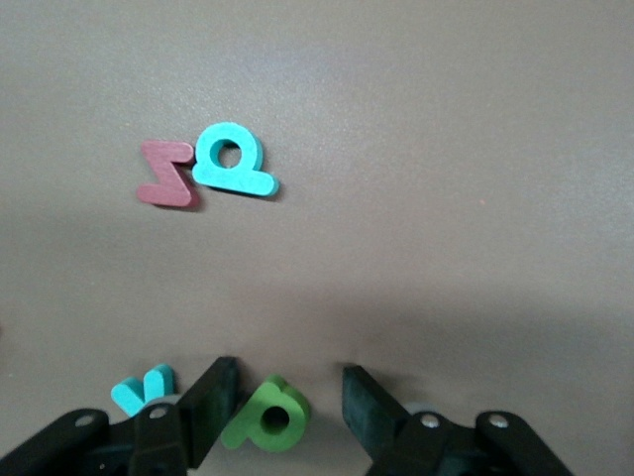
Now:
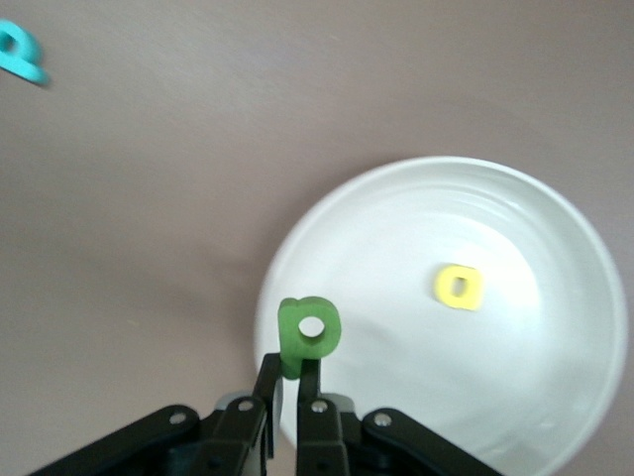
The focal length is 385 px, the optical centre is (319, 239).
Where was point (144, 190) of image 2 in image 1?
[457, 318]
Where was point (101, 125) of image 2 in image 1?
[372, 234]
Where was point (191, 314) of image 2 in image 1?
out of view
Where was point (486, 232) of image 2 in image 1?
out of view
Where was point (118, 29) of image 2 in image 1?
[371, 87]
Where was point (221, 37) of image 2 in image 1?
[534, 55]
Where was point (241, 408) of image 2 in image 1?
on the gripper
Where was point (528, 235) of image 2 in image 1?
out of view
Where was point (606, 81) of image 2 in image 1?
out of view
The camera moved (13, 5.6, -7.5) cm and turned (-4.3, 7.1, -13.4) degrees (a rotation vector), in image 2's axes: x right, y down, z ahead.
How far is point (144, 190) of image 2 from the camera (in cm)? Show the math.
Same point in image 1: (457, 318)
Lens distortion: small
With the camera's turn undone = (457, 318) rotated by (4.3, -7.1, 13.4) degrees = (387, 309)
Parallax in x = 387 - 144 = 243 px
Pixels from centre = 387 - 319 = 68 px
Depth = (focal length * move right - pixels from centre * move ahead) / parallax = (385 * 13 - 68 * (-7.5)) / 243 = (5005 - (-510)) / 243 = 5515 / 243 = 22.7 cm
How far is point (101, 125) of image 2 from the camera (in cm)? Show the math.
Same point in image 1: (372, 234)
Lens distortion: small
With the camera's turn undone = (372, 234) rotated by (4.3, -7.1, 13.4) degrees = (328, 212)
Parallax in x = 328 - 101 = 227 px
Pixels from centre = 328 - 319 = 9 px
Depth = (focal length * move right - pixels from centre * move ahead) / parallax = (385 * 13 - 9 * (-7.5)) / 227 = (5005 - (-67.5)) / 227 = 5072.5 / 227 = 22.3 cm
